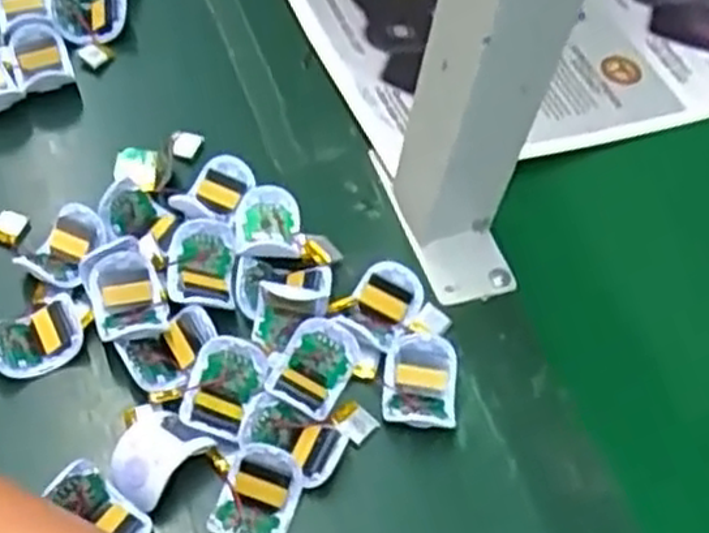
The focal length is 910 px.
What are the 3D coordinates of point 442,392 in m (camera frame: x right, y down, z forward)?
(0.037, 0.054, 0.392)

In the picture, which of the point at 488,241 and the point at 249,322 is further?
the point at 488,241

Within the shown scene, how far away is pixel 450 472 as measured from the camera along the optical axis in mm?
382

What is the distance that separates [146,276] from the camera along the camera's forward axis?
1.311 ft

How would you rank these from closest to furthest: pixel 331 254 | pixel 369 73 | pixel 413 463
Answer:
1. pixel 413 463
2. pixel 331 254
3. pixel 369 73

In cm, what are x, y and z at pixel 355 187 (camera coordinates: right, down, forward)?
(-0.1, -3.9, 46.5)

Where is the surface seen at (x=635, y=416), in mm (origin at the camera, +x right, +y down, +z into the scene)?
(180, 98, 602)

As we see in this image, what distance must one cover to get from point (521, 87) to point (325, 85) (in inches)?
6.37

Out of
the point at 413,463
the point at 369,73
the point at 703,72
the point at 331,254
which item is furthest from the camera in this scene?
the point at 703,72

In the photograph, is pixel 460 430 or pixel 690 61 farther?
pixel 690 61

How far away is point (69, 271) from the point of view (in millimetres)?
403

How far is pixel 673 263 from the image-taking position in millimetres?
567

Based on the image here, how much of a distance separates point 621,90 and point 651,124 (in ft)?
0.090

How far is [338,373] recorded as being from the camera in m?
0.392

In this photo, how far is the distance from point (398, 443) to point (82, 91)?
26.1 centimetres

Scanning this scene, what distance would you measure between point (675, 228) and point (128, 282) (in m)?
0.330

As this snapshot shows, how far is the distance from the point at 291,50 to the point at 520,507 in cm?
27.7

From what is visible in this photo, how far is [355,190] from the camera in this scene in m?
0.464

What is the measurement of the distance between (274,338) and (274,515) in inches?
3.19

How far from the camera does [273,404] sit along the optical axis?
374 millimetres

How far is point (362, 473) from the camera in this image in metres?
0.379

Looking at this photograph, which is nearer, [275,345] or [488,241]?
[275,345]

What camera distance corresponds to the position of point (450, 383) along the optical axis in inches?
15.50
